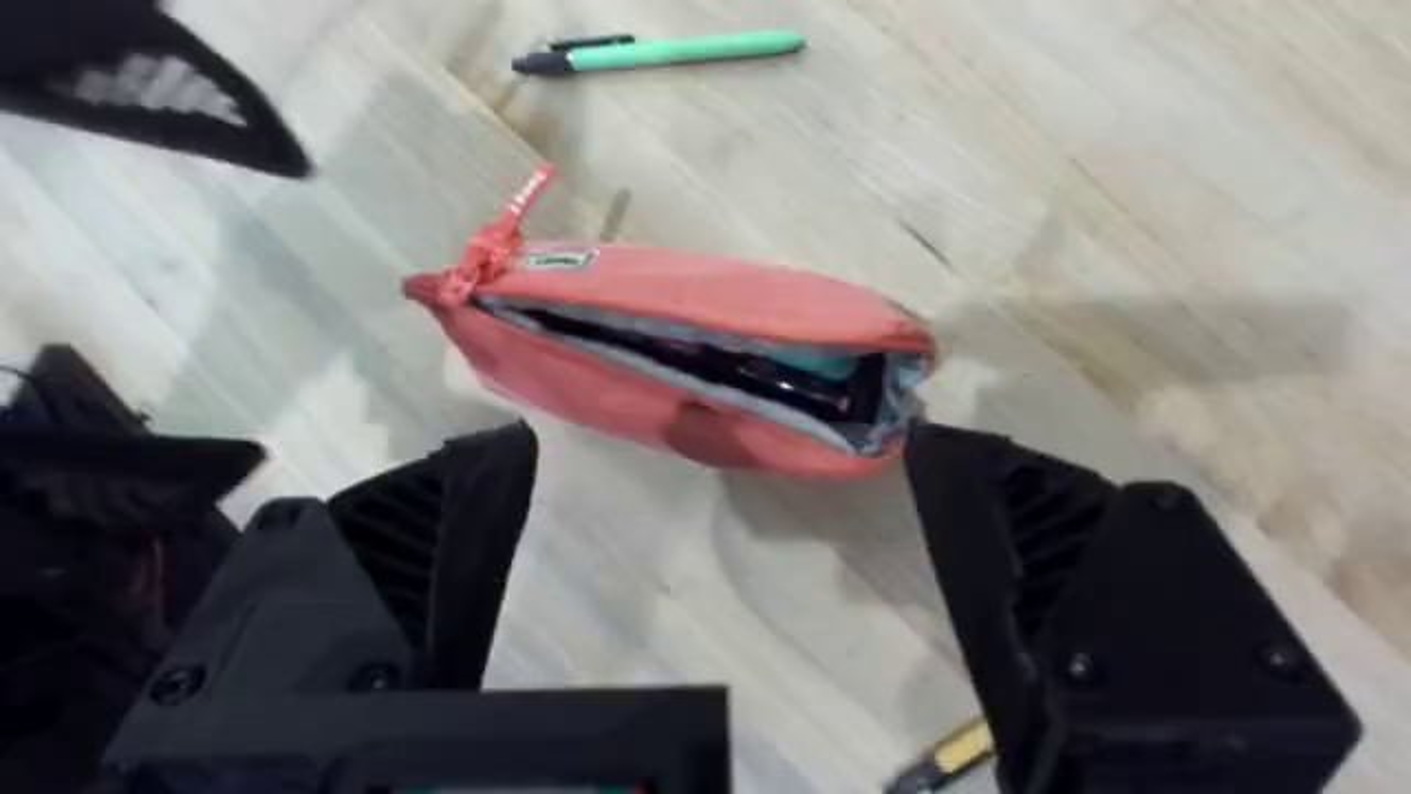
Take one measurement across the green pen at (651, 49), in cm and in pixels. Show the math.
Real size ~ 14.5 cm
Opposite edges: (512, 62), (801, 36)
Size in the image = sqrt((801 - 512)**2 + (62 - 36)**2) = 290 px
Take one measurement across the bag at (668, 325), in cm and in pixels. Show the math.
Real size ~ 8.4 cm
Opposite edges: (625, 435), (696, 254)
Size in the image = sqrt((696 - 625)**2 + (435 - 254)**2) = 194 px
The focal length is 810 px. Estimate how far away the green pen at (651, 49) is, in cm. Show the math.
Depth = focal length * real size / size in the image = 810 * 14.5 / 290 = 40.5 cm
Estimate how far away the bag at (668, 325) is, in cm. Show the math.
Depth = focal length * real size / size in the image = 810 * 8.4 / 194 = 35.1 cm
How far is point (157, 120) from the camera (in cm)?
23.6
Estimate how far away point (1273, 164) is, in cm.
32.9
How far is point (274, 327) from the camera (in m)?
0.46
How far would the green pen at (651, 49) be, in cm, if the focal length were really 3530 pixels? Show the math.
Depth = focal length * real size / size in the image = 3530 * 14.5 / 290 = 176.5 cm
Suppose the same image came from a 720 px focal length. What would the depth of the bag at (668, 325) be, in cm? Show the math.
Depth = focal length * real size / size in the image = 720 * 8.4 / 194 = 31.2 cm
